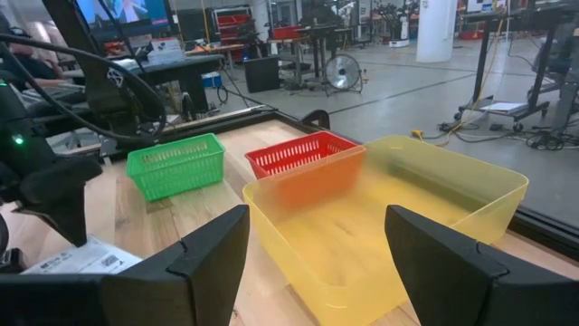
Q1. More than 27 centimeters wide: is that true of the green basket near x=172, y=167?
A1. No.

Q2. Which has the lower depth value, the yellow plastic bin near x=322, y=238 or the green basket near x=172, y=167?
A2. The yellow plastic bin.

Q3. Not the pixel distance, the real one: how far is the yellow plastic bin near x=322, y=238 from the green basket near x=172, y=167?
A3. 26.3 centimeters.

